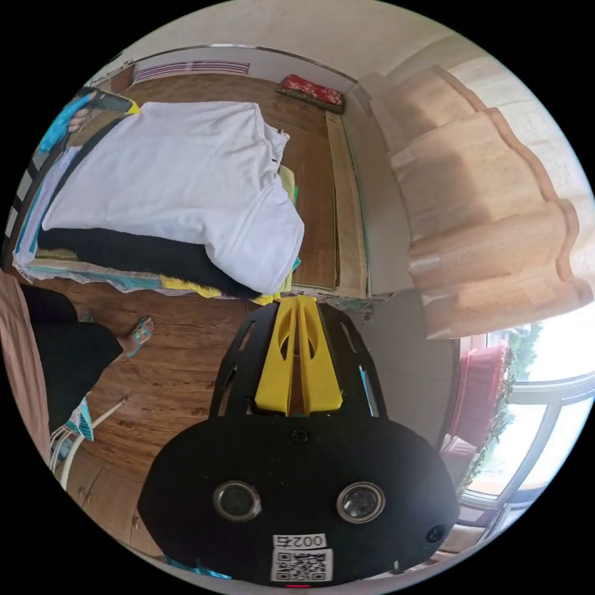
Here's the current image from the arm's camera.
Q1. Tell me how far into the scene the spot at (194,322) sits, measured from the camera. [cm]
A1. 104.1 centimeters

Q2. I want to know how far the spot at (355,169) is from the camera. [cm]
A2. 94.8 centimeters

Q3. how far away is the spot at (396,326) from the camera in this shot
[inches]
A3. 36.0 inches

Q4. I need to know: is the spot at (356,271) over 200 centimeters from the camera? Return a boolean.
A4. false

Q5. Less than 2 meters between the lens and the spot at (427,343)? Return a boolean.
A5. true

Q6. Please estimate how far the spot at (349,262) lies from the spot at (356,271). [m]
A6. 0.056 meters

